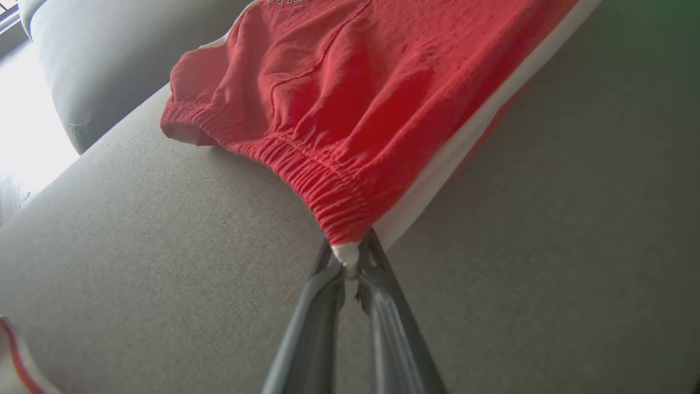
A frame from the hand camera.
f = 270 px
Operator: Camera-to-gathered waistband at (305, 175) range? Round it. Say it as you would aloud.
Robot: Eleven centimetres.
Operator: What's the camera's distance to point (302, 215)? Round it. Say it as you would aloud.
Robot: Sixteen centimetres.
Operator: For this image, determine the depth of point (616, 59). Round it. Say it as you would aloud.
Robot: Seventeen centimetres.
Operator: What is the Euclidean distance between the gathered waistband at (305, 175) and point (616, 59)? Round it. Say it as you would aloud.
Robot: Twenty-two centimetres.
